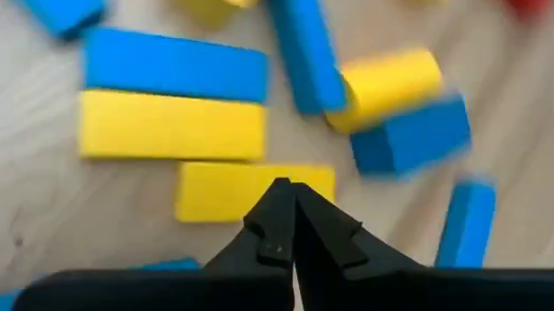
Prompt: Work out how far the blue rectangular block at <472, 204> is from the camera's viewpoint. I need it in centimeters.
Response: Depth: 22.1 cm.

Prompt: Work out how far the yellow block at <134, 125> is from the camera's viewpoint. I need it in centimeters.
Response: Depth: 13.9 cm.

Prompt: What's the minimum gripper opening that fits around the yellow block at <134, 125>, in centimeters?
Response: 2.5 cm wide.

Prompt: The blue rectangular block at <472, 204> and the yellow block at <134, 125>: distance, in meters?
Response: Roughly 0.207 m in a straight line.

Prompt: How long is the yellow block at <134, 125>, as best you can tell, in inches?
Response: Around 3.0 in long.

